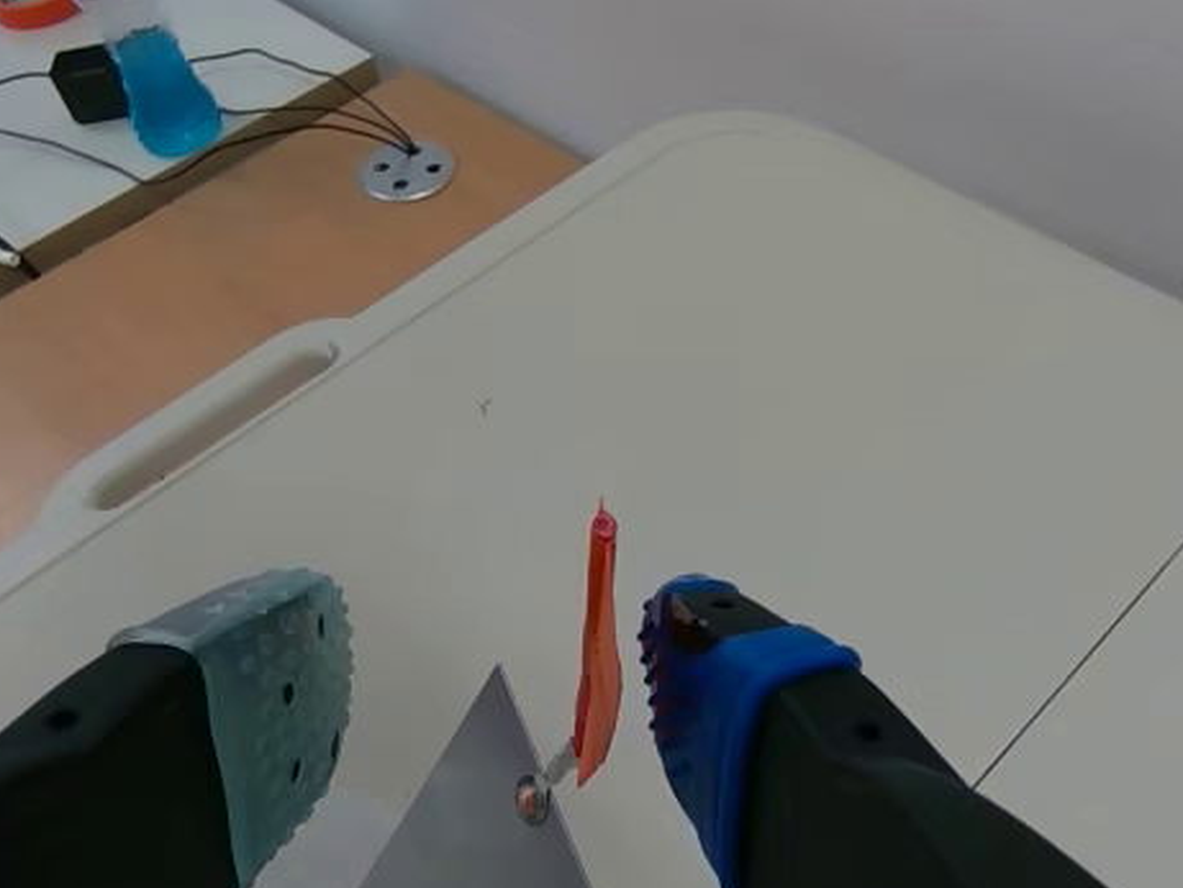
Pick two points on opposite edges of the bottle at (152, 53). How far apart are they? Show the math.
Physical size ≈ 5.2 cm
Opposite edges: (118, 70), (178, 42)
Size in the image = √((178 - 118)² + (70 - 42)²) = 66 px
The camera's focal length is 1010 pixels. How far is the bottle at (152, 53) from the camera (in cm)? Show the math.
Depth = focal length · physical size / size in the image = 1010 · 5.2 / 66 = 79.6 cm
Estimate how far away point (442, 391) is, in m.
0.355
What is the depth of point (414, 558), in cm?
31.8
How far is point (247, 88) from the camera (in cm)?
85.4
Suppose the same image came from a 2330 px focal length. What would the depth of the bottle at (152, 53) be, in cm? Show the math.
Depth = focal length · physical size / size in the image = 2330 · 5.2 / 66 = 183.6 cm
